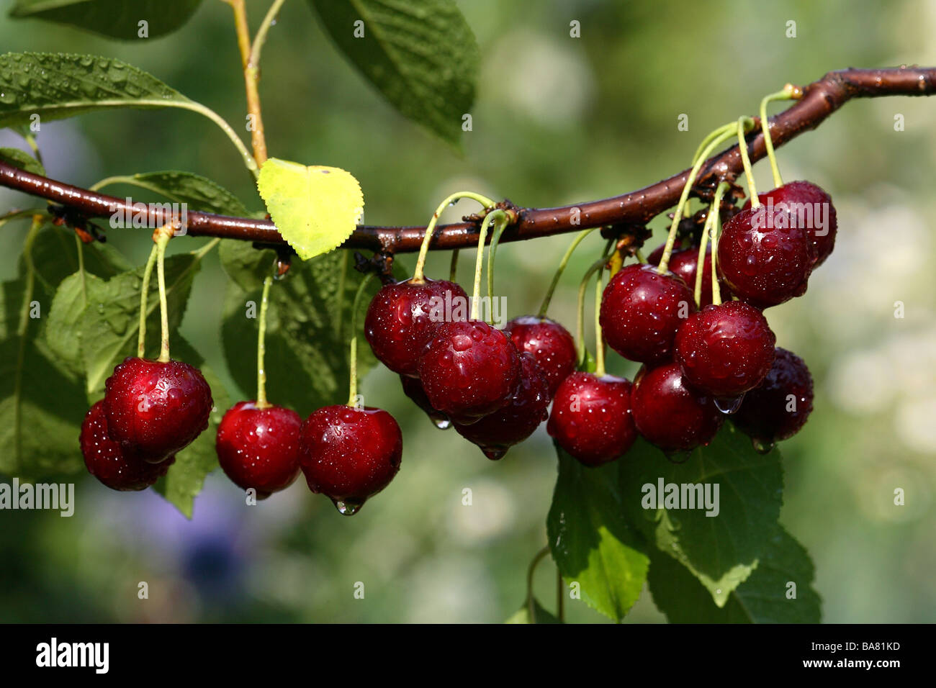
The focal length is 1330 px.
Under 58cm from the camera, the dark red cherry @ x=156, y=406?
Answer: Yes
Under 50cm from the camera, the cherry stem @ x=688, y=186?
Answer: Yes
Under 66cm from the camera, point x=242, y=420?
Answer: Yes
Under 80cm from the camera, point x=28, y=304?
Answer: Yes
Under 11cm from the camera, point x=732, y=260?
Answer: No
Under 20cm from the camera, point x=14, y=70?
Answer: No
